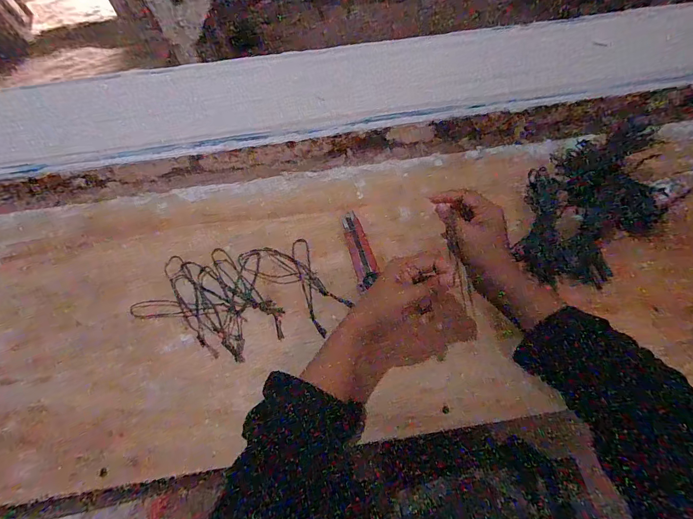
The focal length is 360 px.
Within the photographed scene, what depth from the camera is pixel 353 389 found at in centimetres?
39.2

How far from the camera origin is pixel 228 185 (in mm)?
535

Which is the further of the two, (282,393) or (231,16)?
(231,16)

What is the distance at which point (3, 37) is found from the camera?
6.094 feet

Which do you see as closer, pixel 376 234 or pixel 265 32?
pixel 376 234

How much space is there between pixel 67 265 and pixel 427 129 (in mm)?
530

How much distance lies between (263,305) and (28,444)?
0.271 meters

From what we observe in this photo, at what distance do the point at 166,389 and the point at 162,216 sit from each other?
9.39 inches

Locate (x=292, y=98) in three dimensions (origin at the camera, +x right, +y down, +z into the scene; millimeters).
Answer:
(-82, -250, 551)

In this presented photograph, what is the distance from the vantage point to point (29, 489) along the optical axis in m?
0.354

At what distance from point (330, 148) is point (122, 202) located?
310mm

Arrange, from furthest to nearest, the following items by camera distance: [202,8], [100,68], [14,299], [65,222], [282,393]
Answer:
[100,68] → [202,8] → [65,222] → [14,299] → [282,393]

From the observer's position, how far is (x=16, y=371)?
421mm

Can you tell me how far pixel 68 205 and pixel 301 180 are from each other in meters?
0.332

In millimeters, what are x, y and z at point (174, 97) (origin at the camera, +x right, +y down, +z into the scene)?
(-270, -255, 569)

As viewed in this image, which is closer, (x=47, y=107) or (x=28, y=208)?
(x=28, y=208)

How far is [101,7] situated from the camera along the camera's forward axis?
2141mm

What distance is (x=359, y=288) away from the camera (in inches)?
17.59

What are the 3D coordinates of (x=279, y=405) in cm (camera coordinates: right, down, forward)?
(-6.9, 15.1, 37.7)

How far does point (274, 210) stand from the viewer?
1.671 feet

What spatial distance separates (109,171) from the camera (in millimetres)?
531

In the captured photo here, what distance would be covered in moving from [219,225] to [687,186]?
0.670 m

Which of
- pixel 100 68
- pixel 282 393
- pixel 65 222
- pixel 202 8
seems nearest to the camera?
pixel 282 393
